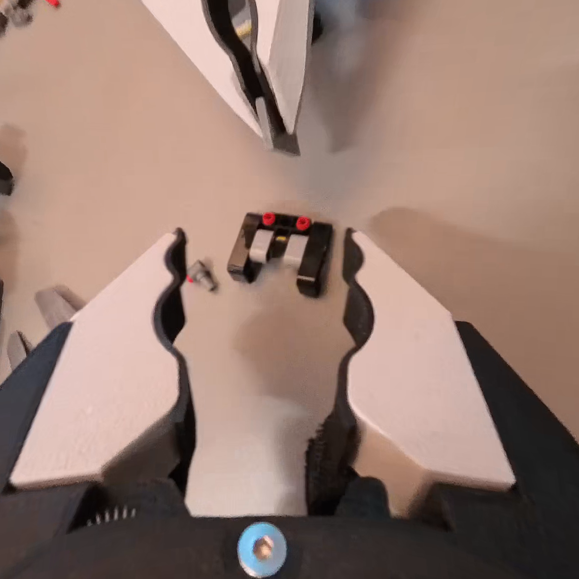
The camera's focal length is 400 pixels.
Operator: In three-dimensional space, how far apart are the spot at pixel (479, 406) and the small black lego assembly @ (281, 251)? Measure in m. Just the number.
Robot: 0.114
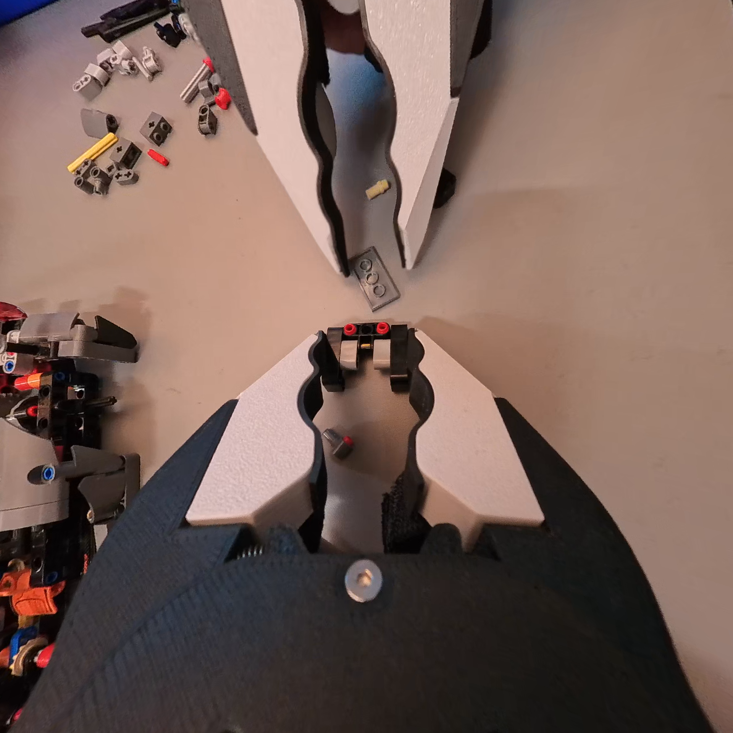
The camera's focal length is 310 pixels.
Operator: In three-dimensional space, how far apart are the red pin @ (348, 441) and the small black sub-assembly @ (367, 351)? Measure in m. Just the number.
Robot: 0.045
